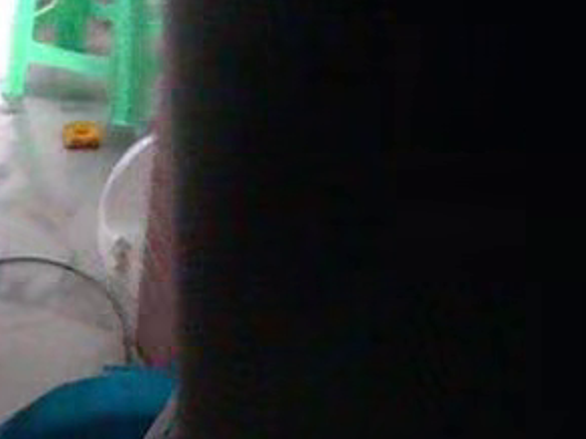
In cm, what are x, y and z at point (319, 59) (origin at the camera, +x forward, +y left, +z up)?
(4.5, -0.2, 0.9)

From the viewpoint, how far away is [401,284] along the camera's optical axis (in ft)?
0.167

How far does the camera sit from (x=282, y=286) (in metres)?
0.051

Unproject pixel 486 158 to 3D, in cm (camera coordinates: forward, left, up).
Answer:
(4.8, -1.1, 0.4)

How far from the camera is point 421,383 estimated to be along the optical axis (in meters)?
0.054

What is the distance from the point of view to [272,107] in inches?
1.83

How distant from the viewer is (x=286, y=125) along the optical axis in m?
0.047

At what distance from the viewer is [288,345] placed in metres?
0.053

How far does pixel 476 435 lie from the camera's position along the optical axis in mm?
55

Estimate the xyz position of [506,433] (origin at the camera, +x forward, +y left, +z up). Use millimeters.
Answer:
(55, -15, -15)

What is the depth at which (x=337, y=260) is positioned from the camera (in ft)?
0.165

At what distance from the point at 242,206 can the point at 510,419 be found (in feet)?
0.077

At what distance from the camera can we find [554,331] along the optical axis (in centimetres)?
5.2
